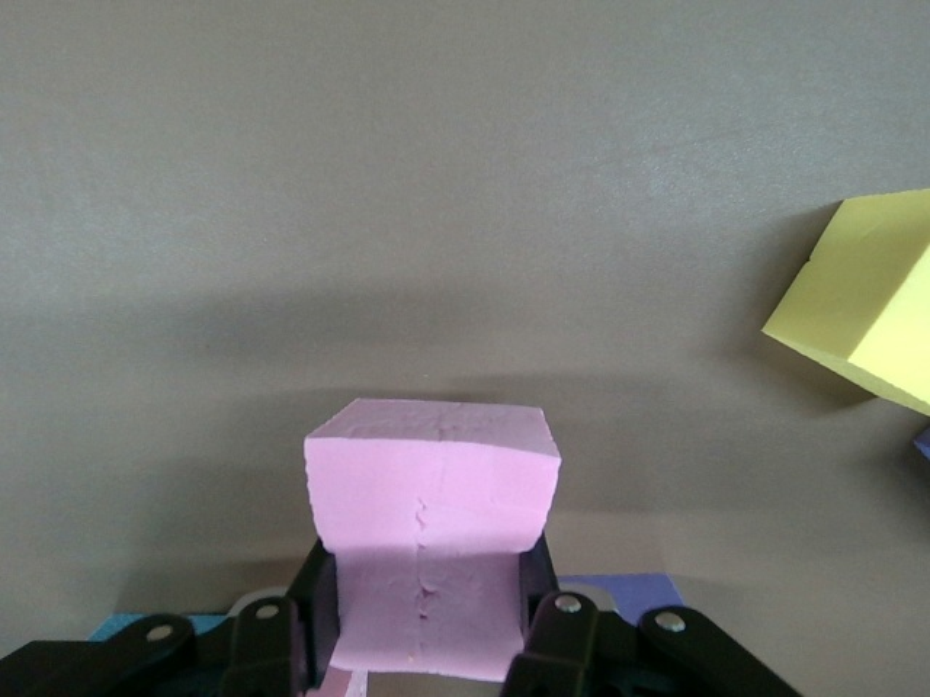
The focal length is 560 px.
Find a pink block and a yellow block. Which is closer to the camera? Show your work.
Pink block: pixel (430, 492), depth ≈ 13.3 cm
Yellow block: pixel (853, 311), depth ≈ 18.9 cm
Comparison: 13.3 < 18.9
Closer: pink block
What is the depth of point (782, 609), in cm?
25.9
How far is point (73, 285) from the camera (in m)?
0.241
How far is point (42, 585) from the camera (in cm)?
26.7
